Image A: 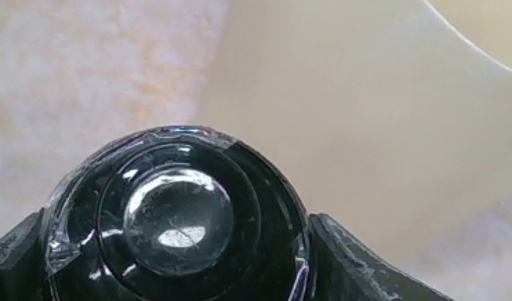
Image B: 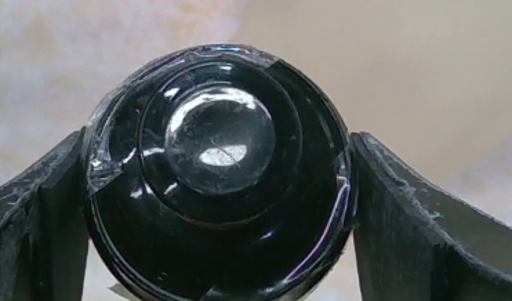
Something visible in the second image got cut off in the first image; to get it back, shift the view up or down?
down
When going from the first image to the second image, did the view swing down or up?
down
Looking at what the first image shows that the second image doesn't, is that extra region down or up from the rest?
up
